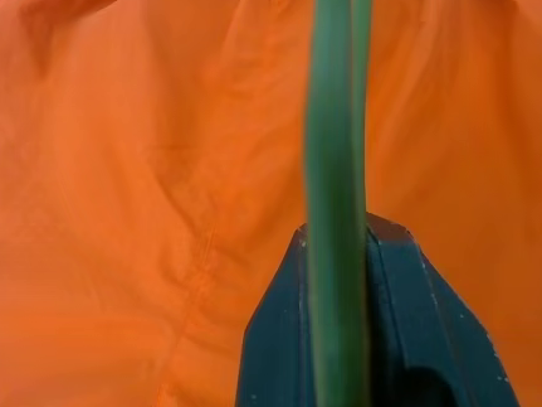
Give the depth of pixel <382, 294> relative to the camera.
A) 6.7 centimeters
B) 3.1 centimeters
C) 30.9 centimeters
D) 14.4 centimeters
A)
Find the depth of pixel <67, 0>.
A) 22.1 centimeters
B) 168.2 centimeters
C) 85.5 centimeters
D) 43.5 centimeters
A)
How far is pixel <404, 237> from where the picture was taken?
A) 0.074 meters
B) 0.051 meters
A)
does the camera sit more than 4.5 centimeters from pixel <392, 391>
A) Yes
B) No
A)
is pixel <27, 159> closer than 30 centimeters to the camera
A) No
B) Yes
B)
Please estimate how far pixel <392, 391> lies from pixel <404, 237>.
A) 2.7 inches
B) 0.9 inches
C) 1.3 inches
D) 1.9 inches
B)
